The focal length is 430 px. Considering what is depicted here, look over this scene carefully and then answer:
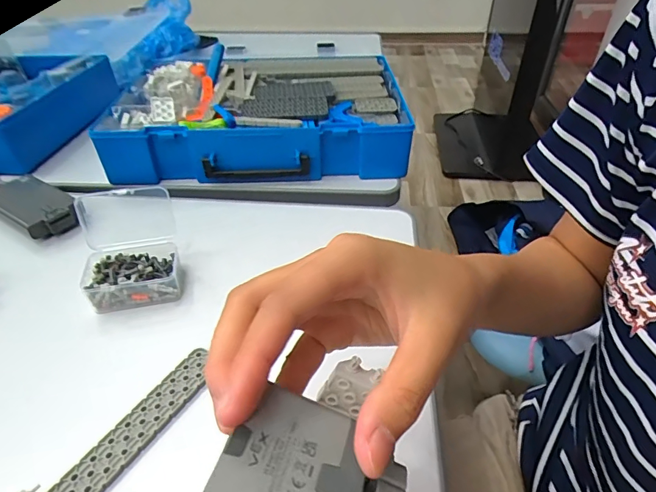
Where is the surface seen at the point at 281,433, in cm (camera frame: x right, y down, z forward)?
(-1.7, 6.8, 15.5)

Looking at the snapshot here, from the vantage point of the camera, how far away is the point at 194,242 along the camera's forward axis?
0.421 m

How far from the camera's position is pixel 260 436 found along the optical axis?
0.499ft

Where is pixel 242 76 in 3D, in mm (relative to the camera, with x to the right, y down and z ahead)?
(-125, -249, 631)

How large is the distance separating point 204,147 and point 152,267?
0.170 metres

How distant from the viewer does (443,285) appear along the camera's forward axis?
0.194 m

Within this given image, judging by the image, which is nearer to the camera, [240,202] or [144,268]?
[144,268]

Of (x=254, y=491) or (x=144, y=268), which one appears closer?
(x=254, y=491)

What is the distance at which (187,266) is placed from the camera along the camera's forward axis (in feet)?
1.315

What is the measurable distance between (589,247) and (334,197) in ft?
0.834

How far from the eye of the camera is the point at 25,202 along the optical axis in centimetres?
43.4

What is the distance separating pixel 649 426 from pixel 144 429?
0.296 metres

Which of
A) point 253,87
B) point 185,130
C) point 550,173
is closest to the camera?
point 550,173

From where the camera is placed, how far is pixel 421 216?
1499 mm

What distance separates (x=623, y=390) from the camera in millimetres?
250

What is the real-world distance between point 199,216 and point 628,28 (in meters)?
0.386

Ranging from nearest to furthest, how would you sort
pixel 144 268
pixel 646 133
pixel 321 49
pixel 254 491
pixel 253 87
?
pixel 254 491
pixel 646 133
pixel 144 268
pixel 253 87
pixel 321 49

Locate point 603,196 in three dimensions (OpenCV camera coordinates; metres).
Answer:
(0.193, -0.034, 0.301)

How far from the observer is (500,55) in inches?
63.80

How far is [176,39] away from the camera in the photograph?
78.2 cm

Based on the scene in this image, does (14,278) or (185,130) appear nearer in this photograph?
(14,278)

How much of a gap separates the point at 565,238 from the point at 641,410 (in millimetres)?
168

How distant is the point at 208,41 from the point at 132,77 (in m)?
0.253
